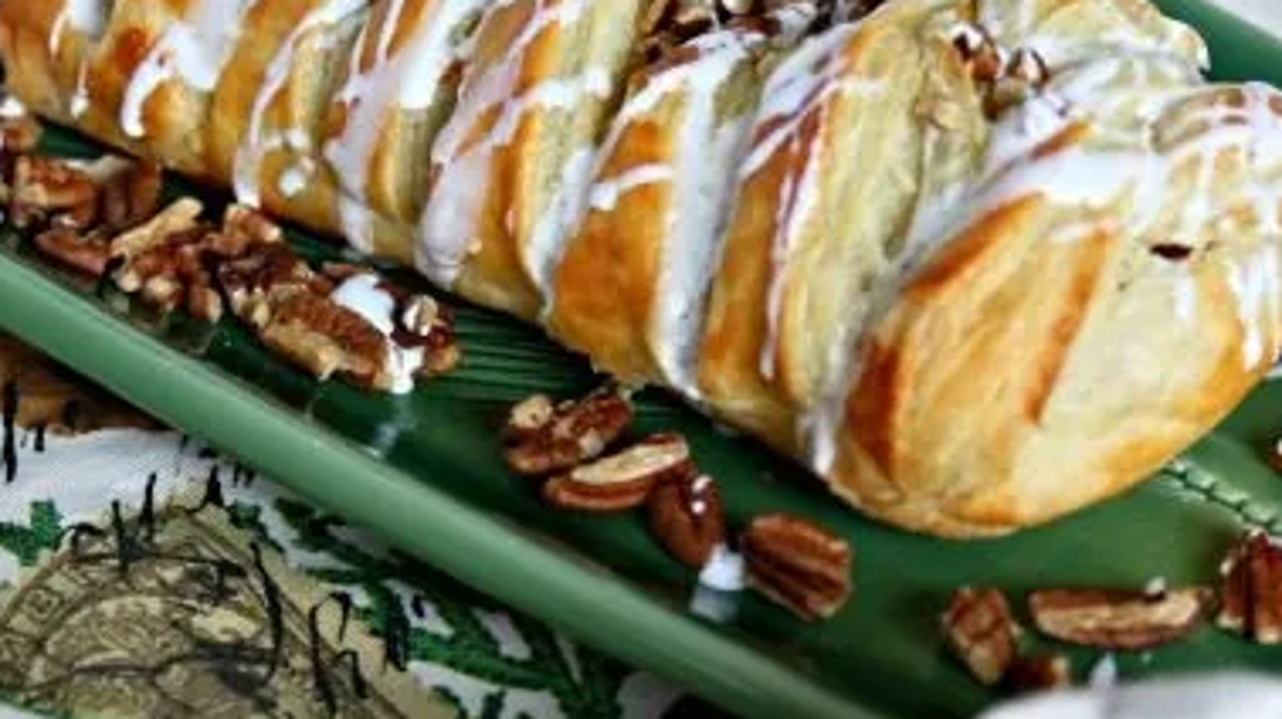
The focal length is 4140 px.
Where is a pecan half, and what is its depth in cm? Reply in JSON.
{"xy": [1117, 615], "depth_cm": 63.1}
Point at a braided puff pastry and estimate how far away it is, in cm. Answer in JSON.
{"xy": [673, 113], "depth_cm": 66.1}
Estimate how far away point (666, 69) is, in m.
0.666
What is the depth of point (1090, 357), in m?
0.631
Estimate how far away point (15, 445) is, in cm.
68.5
